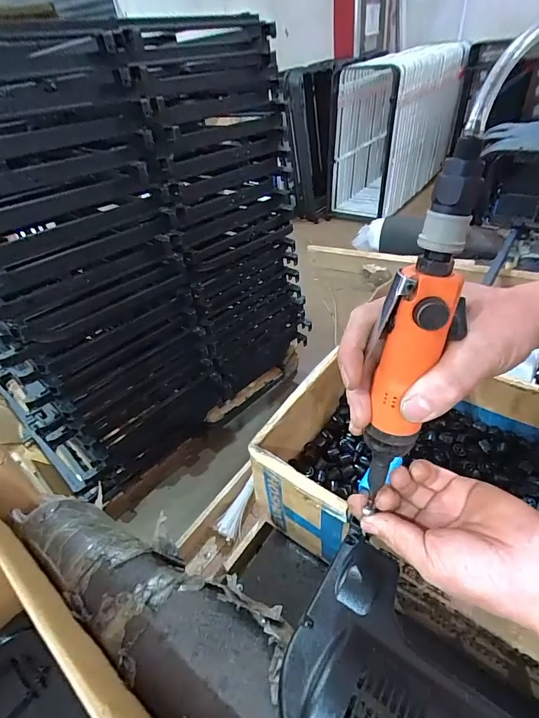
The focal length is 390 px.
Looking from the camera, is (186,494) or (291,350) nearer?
(186,494)

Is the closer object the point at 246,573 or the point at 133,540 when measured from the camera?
the point at 133,540

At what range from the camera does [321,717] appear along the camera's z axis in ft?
0.906

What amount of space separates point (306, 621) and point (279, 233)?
1.377m

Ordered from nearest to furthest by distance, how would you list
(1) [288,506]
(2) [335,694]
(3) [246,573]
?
(2) [335,694] < (1) [288,506] < (3) [246,573]

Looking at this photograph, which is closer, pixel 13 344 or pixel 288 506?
pixel 288 506

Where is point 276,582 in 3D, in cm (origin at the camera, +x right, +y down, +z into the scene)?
(1.0, 33.2, 57.6)

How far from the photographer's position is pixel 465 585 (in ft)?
0.892

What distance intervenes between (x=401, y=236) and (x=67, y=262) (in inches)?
35.88

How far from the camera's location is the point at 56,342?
106.5 cm

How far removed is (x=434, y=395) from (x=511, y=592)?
0.474ft

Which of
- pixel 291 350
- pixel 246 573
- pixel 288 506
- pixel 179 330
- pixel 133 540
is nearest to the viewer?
pixel 133 540

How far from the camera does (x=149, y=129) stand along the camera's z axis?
99.3cm

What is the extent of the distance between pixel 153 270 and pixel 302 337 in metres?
0.830

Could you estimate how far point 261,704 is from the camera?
0.326 meters

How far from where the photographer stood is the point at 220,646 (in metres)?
0.362

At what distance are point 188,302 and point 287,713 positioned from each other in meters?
1.135

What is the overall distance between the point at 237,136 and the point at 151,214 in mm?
411

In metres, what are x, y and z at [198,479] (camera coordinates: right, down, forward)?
(-0.278, 0.472, 1.514)

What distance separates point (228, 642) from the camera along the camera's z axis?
367 millimetres

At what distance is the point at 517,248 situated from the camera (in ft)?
2.917

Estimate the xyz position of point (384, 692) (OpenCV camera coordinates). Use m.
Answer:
(0.084, 0.244, 0.283)

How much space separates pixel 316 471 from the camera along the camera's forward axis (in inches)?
25.36
